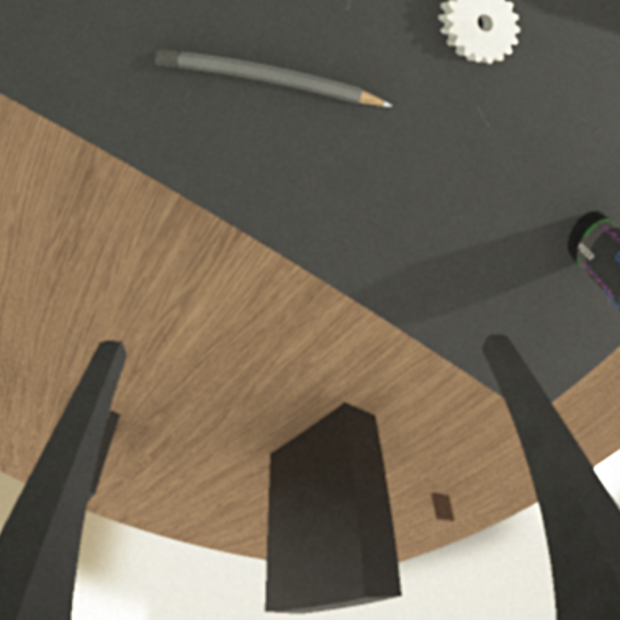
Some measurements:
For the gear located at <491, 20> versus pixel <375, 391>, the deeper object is pixel <375, 391>.
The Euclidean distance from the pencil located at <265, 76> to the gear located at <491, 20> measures 132 millimetres.
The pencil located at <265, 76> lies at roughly 170 millimetres from the camera.
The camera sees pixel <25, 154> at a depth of 958 millimetres.
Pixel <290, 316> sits 1481 millimetres from the camera.
